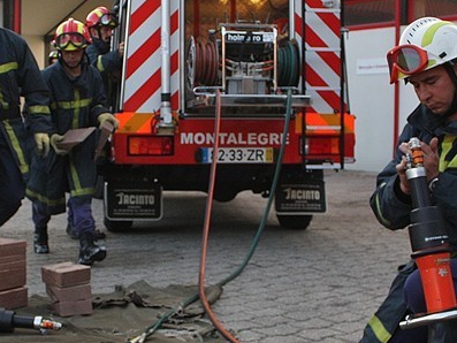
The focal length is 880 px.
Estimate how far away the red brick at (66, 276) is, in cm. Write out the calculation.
Opposite edges: (41, 277), (91, 273)
Physical size ≈ 29.0 cm
Apparent size = √((91 - 41)² + (277 - 273)²) = 50 px
Distance from the camera = focal length · physical size / apparent size = 880 · 29.0 / 50 = 510.4 cm
